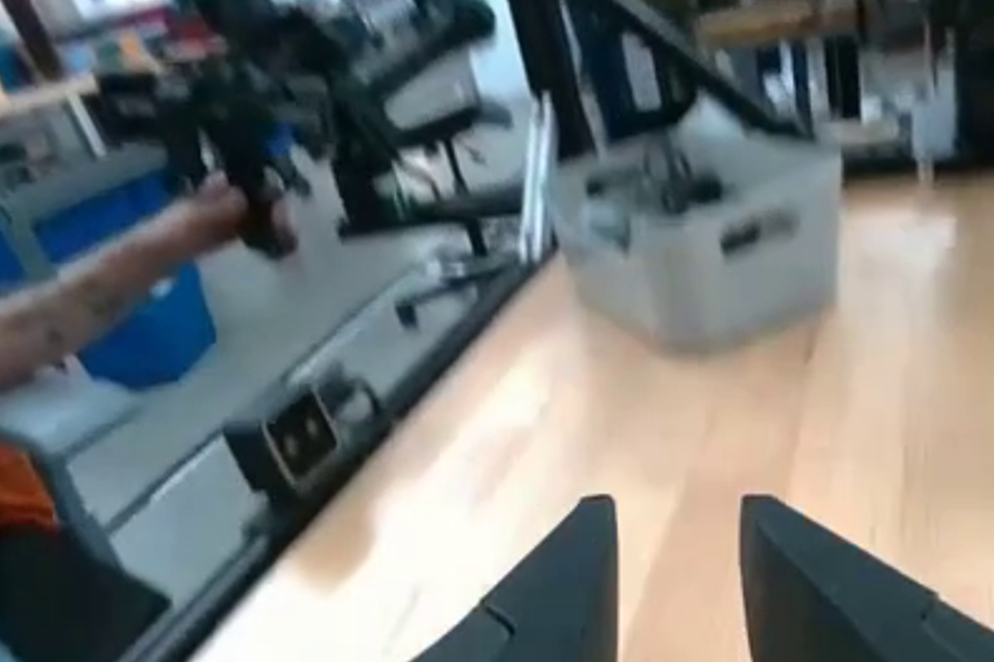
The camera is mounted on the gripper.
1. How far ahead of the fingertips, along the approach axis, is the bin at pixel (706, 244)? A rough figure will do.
14 in
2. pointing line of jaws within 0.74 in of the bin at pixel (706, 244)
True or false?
false
